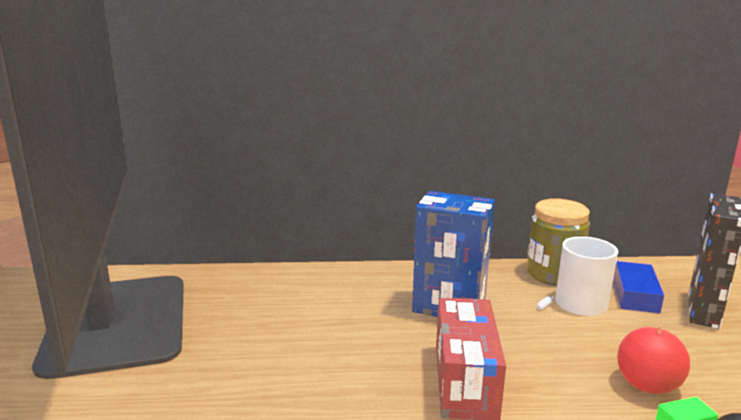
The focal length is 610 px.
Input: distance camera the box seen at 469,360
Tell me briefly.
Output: Roughly 632 mm.
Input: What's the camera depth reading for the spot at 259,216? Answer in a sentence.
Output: The camera is 1238 mm from the spot at 259,216.
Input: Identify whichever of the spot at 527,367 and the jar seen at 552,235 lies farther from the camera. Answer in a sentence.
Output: It would be the jar seen at 552,235.
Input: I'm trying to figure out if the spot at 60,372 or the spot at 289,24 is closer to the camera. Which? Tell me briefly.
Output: the spot at 60,372
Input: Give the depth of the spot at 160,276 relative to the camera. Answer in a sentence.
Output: The camera is 926 mm from the spot at 160,276.
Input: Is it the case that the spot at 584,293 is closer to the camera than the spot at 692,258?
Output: yes
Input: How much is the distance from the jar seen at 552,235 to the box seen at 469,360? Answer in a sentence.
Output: I get 338 mm.
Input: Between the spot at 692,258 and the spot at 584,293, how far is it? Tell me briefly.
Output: Roughly 310 mm in a straight line.
